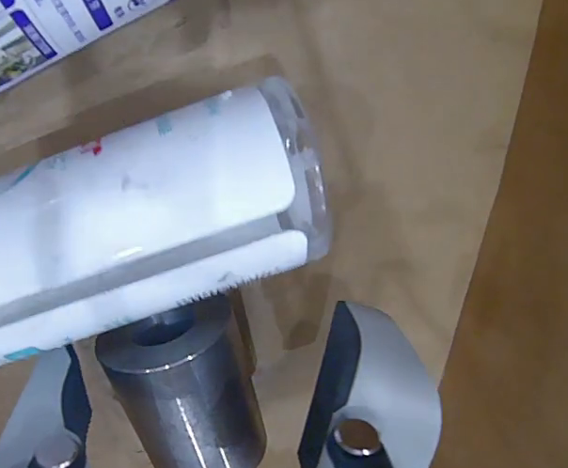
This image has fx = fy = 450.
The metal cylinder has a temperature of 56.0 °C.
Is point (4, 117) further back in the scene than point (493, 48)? no
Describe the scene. A clear cylindrical container with a white label lies on its side on a brown surface, near a grey metal cylinder with a hole in its end. Two gripper fingers reach in from the bottom of the view. Part of a printed white and purple item shows in the top left corner.
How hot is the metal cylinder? The metal cylinder is at 56.0 °C.
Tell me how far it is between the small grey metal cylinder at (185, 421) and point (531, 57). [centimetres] 13.3
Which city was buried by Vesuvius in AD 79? Pompeii
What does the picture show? It shows a gripper's close-up view of a metal cylinder and a white-labelled clear container on a brown surface.
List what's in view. Labelled clear container, metal cylinder, gripper fingers, printed white and purple item, brown surface
